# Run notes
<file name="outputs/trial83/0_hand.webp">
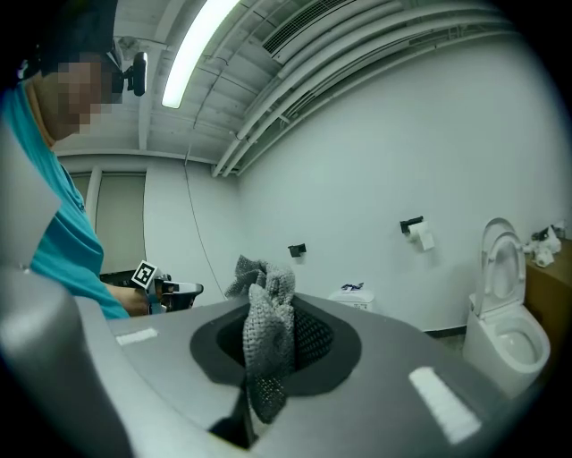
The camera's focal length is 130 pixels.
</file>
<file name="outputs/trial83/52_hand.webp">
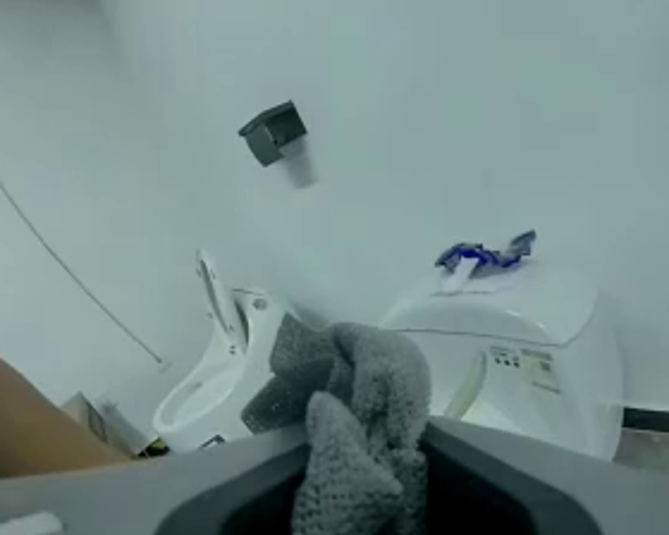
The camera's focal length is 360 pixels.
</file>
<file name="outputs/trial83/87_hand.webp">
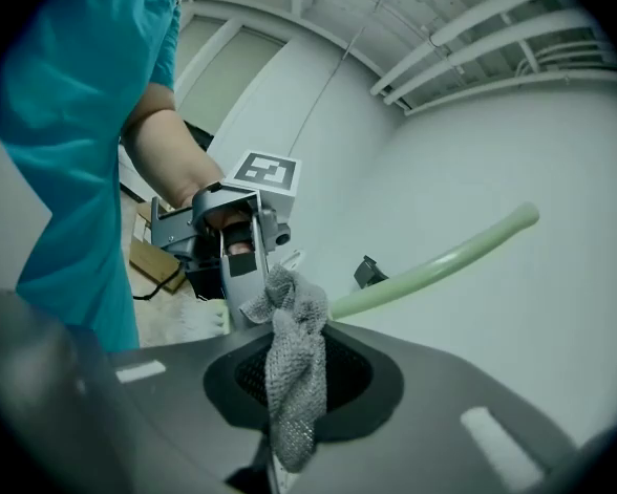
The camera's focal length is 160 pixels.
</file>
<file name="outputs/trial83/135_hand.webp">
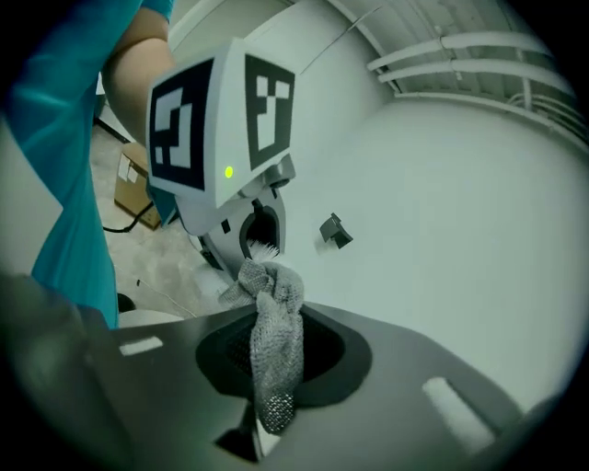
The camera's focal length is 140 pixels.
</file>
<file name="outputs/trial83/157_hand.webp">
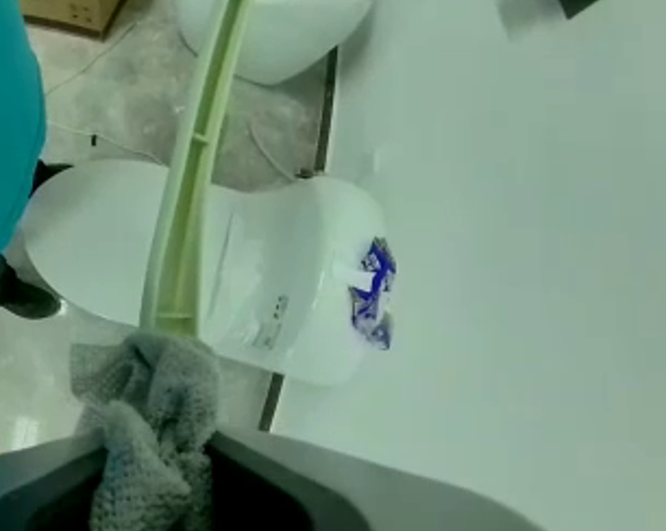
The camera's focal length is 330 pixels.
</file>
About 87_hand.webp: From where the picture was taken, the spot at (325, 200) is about 1.62m away.
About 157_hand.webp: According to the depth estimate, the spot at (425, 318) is 0.72m from the camera.
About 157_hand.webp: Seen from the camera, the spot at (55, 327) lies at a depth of 0.76m.
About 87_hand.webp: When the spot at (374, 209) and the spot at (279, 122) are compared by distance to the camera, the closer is the spot at (374, 209).
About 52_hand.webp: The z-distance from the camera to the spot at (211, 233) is 1.85m.
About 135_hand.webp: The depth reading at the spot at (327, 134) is 1.31m.
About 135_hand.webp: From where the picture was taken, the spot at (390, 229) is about 0.59m away.
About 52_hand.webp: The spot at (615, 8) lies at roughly 0.34m from the camera.
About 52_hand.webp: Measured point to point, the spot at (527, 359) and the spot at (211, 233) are 1.69m apart.
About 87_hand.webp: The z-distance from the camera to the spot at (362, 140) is 1.41m.
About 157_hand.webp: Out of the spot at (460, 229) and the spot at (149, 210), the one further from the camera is the spot at (460, 229).
